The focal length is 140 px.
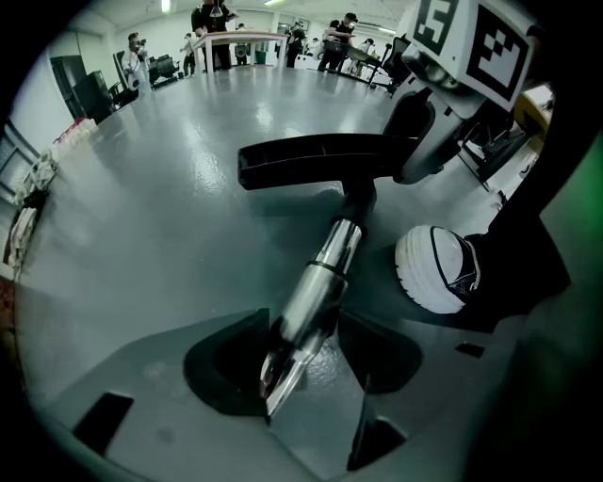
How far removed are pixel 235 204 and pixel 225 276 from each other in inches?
4.13

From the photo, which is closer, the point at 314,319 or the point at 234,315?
the point at 314,319

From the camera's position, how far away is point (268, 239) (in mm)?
183

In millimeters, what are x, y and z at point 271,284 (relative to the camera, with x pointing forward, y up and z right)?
(160, -52, -40)

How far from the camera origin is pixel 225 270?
0.516 feet

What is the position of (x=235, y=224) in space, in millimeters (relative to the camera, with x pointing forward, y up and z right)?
(184, 22, -97)

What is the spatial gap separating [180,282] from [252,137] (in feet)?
1.01

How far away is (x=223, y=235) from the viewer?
174 mm

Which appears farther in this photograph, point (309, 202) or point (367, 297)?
point (309, 202)

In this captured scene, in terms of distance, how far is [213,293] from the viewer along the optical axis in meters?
0.14

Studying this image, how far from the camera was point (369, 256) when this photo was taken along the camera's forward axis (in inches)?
7.66

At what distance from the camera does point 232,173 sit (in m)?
0.22

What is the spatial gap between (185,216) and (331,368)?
0.28 m

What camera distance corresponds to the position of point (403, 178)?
0.15 meters

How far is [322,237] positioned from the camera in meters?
0.19

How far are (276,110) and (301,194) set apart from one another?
0.34 m

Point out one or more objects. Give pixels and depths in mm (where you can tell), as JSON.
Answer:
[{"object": "chrome wand", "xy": [324, 274], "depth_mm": 132}, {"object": "black floor nozzle", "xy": [320, 159]}]

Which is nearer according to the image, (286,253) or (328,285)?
(328,285)
